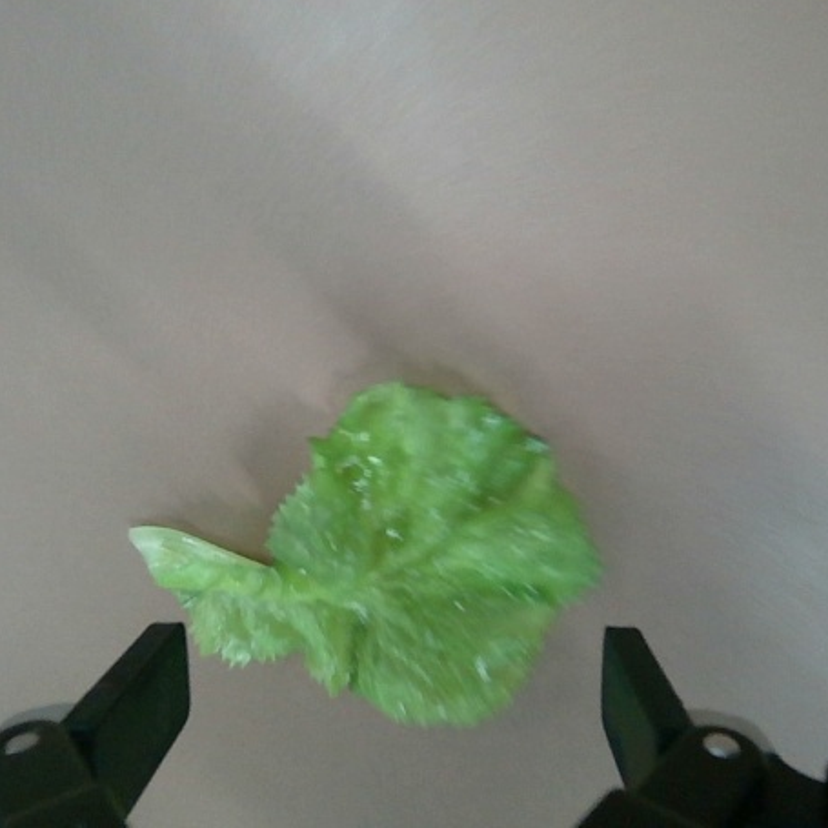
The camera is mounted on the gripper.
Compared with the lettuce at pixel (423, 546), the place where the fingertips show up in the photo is lower.
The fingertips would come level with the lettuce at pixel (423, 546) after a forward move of 9.5 cm.
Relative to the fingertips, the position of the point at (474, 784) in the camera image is lower.
